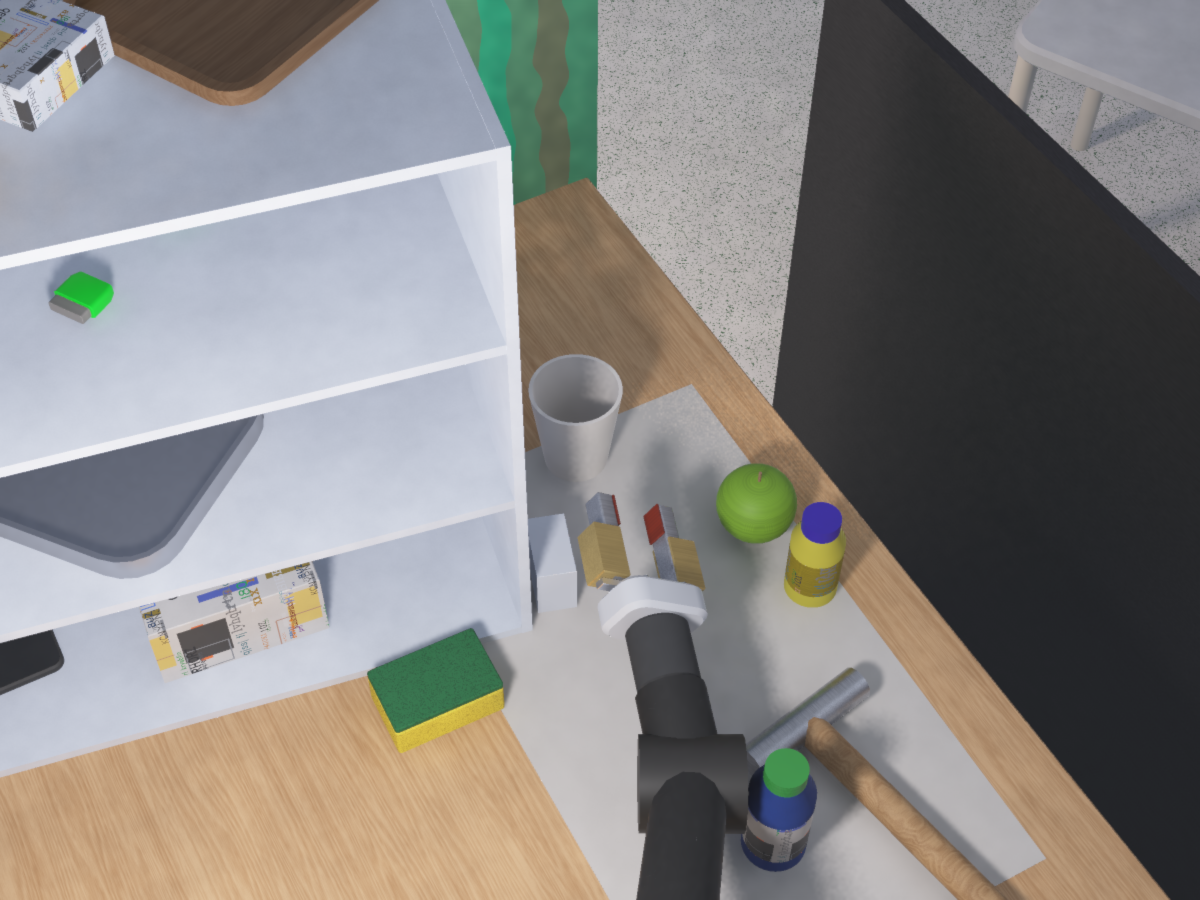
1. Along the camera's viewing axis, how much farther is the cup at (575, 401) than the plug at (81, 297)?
~0.35m
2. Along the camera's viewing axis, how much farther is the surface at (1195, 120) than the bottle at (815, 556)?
~0.83m
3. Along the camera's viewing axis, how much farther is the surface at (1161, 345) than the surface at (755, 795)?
~0.26m
